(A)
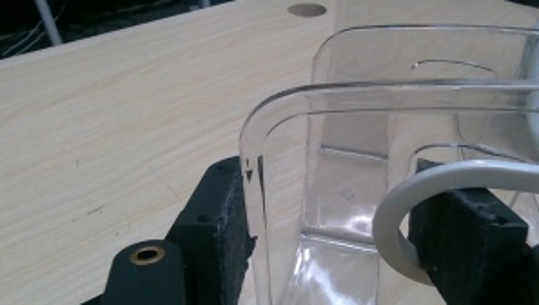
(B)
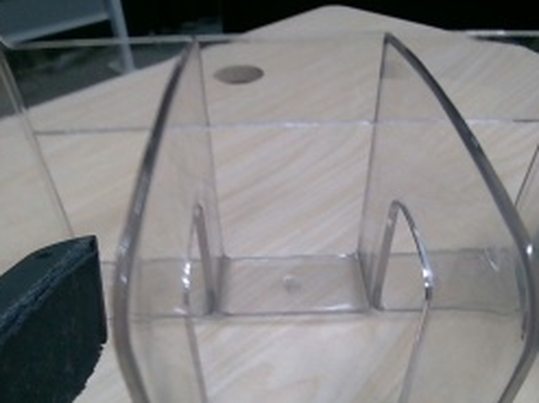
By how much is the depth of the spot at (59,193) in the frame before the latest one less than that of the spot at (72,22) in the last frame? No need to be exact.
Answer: 62 inches
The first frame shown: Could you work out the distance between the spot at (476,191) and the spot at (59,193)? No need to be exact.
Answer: 10 inches
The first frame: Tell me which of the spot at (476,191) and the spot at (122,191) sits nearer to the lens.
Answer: the spot at (476,191)
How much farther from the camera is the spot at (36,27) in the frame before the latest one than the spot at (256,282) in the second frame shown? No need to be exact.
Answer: 66 inches
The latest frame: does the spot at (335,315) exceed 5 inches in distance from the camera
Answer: yes
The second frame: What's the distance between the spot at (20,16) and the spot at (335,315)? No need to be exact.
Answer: 74 inches
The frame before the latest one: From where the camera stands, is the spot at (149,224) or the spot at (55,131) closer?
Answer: the spot at (149,224)
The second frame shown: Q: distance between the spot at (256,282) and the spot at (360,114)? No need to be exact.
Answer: 4 inches
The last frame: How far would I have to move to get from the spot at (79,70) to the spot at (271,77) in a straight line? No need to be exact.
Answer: 3 inches
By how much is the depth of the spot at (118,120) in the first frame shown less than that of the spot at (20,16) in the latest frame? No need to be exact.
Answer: 55 inches
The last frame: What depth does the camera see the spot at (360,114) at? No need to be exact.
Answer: 9 inches
